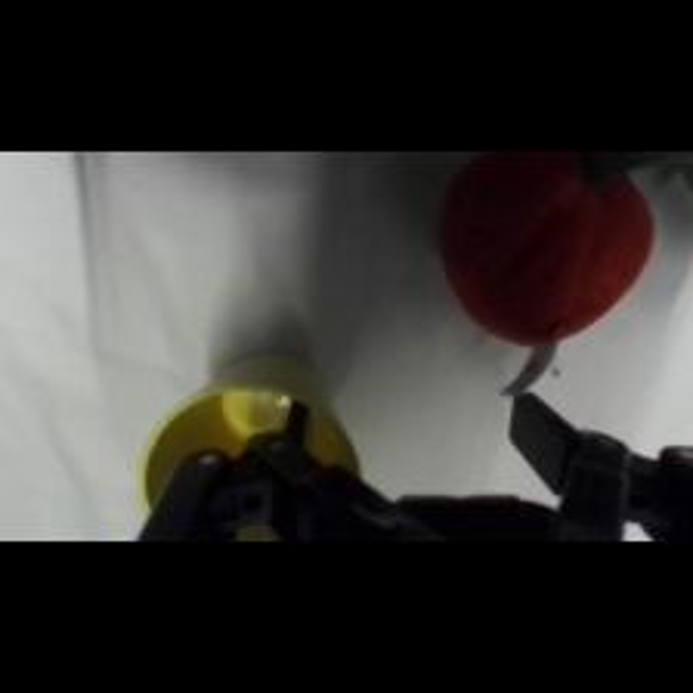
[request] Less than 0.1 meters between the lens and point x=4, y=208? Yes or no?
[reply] no
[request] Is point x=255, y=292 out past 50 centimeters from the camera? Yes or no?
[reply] no
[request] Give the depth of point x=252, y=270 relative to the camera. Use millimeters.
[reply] I'd estimate 190 millimeters.
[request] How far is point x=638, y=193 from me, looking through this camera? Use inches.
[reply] Looks like 5.3 inches.
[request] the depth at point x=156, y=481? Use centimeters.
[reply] Approximately 14.2 centimeters.
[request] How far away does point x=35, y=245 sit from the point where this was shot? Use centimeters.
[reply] Approximately 18.2 centimeters.
